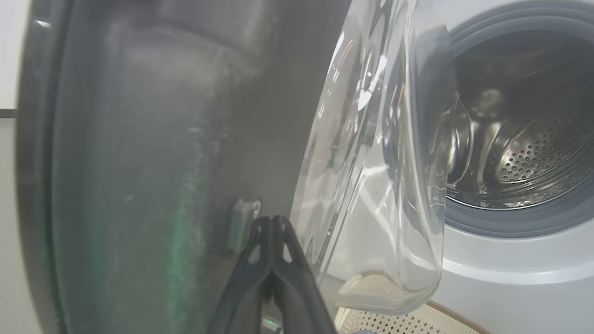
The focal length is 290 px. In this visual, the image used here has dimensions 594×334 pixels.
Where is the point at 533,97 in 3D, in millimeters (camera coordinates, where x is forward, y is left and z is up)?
(409, -321, 94)

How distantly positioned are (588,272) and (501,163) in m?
0.194

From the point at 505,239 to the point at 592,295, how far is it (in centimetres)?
13.5

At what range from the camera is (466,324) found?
1.720 feet

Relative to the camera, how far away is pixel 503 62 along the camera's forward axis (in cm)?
40.4

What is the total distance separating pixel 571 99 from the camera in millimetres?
385

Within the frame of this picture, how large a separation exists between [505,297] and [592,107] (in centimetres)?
31.3

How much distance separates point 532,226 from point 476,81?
0.762 ft

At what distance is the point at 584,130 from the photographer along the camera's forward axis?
15.28 inches

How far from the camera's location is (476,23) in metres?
0.379

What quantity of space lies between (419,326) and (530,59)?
479 mm

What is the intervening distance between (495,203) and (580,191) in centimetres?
10.4

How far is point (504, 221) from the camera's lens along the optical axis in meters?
0.466

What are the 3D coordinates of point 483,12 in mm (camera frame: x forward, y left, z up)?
(371, -231, 191)

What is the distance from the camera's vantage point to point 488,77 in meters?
0.424

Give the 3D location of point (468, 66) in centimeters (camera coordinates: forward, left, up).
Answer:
(42.4, -24.1, 14.1)

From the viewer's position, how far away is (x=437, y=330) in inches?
21.59

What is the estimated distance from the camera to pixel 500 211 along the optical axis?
1.542ft
